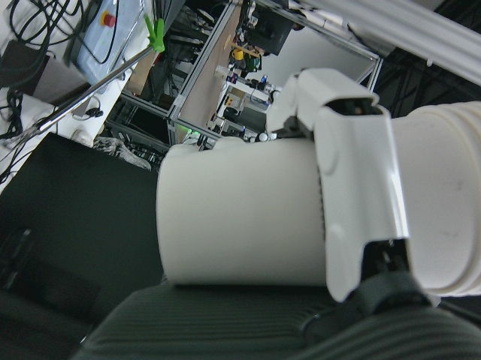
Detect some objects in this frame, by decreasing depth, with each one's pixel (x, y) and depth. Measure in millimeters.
- black cable: [97, 112], 951 mm
- green plastic hand: [155, 37], 913 mm
- emergency stop button: [107, 19], 748 mm
- black cable: [4, 176], 664 mm
- black cable: [14, 97], 605 mm
- white plastic cylinder: [439, 147], 110 mm
- white plastic cylinder: [236, 211], 110 mm

